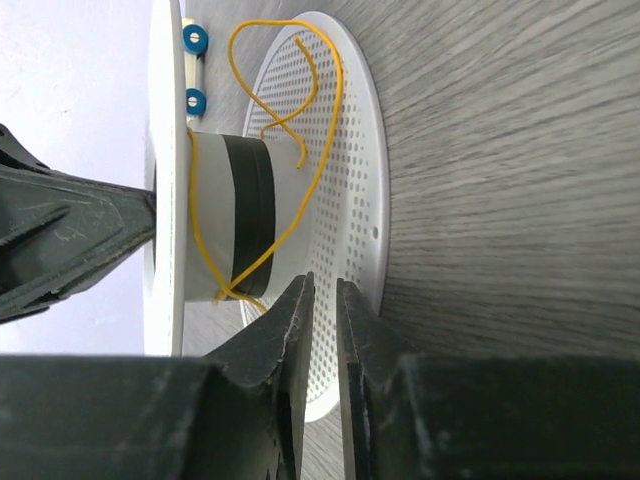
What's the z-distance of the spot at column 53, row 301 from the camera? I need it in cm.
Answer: 20.7 centimeters.
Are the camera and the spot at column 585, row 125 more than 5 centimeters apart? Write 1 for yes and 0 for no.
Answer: 1
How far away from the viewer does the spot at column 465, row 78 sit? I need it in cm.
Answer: 10.9 centimeters.
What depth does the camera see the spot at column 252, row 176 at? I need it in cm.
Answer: 17.6 centimeters.
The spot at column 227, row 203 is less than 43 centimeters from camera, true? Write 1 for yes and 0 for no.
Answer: 1
